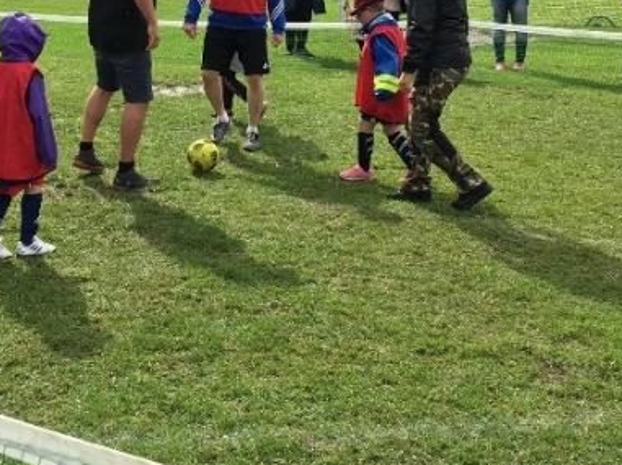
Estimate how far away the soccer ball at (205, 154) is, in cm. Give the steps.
Opposite edges: (203, 138), (203, 174)
Actual span ≈ 28.5 cm
Span in the image = 174 − 138 = 36 px
Focal length ≈ 990 px
Depth = focal length × actual span ÷ span in the image = 990 × 28.5 ÷ 36 = 783.8 cm
